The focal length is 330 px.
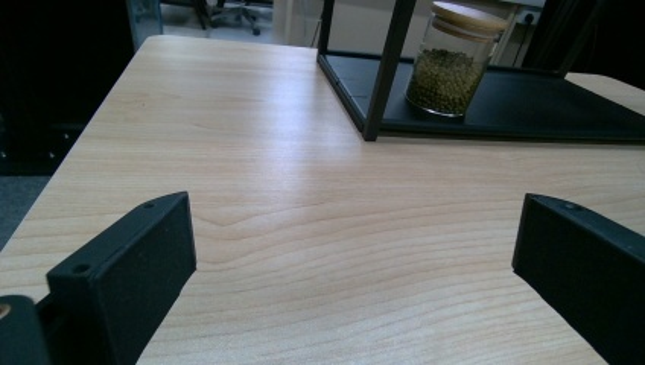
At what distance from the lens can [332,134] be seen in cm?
27.1

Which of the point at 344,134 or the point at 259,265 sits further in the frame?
the point at 344,134

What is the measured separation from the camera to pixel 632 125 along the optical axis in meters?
0.371

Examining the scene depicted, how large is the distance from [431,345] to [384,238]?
6.1 centimetres

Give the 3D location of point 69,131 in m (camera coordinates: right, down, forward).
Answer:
(-0.877, -0.177, 1.133)

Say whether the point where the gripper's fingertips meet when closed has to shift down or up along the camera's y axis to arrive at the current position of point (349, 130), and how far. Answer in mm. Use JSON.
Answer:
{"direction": "up", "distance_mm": 52}

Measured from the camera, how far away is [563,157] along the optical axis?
0.304 metres

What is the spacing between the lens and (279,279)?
15.1 centimetres

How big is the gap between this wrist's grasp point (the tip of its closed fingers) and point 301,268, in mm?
58

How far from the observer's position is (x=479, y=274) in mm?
171

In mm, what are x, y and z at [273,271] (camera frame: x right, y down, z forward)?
(-23, 41, 154)

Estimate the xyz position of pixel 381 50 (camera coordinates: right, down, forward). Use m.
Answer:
(0.287, -0.647, 1.618)

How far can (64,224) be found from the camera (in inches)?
6.20

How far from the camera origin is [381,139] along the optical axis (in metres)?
0.277

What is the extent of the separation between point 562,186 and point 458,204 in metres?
0.107

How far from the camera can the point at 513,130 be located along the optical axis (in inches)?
11.96

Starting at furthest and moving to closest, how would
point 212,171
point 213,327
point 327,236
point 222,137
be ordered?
point 222,137 → point 212,171 → point 327,236 → point 213,327

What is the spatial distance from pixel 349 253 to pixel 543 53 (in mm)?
1655

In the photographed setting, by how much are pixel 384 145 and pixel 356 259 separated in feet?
0.420

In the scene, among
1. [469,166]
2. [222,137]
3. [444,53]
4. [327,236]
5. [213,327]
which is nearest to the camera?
[213,327]

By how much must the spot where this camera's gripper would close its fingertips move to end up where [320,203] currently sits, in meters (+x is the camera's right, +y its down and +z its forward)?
(-0.011, 0.005, 0.085)

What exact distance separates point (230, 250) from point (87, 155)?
11.9cm

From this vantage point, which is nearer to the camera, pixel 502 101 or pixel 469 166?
pixel 469 166

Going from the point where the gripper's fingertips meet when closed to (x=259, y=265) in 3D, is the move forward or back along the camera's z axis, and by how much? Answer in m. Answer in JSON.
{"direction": "forward", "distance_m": 0.042}

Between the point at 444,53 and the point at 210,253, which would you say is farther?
the point at 444,53

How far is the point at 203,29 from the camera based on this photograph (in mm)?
2873

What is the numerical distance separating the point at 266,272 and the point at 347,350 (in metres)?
0.049
